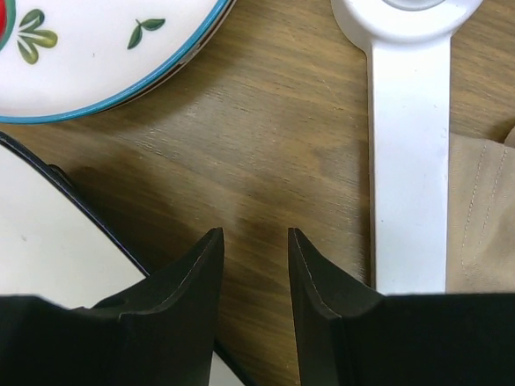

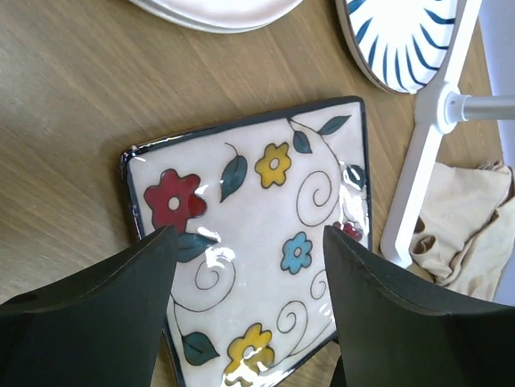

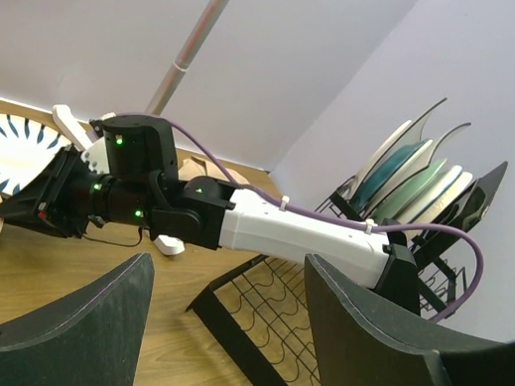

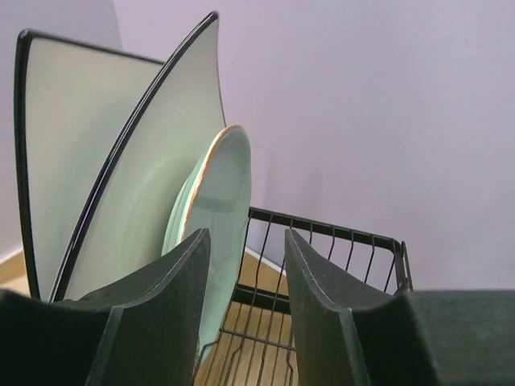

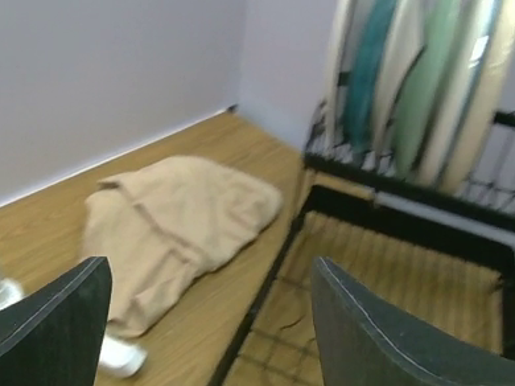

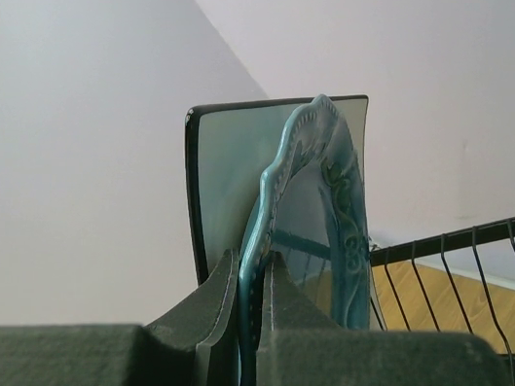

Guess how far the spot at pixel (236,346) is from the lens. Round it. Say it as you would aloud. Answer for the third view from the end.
Eighteen inches
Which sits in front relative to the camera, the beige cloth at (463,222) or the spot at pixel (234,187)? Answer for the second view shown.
The spot at pixel (234,187)
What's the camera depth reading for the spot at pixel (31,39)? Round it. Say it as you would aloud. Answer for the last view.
Twenty-one inches
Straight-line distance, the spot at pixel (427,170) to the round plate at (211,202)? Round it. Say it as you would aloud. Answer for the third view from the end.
Twelve inches
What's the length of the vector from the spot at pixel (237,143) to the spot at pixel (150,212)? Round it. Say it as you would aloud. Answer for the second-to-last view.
Eleven inches
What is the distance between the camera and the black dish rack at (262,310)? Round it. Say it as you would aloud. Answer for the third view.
Twenty-seven inches
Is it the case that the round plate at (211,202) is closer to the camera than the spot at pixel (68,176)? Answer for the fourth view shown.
No
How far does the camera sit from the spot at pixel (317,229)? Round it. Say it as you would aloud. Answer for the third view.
Sixteen inches
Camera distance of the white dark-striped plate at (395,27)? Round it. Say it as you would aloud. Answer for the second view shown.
Thirteen inches
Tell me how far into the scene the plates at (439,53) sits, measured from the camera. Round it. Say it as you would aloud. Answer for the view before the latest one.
Sixteen inches
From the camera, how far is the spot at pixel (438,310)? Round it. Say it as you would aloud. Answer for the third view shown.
Twenty-three inches
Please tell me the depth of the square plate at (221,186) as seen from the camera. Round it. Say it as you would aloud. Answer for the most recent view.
Five inches
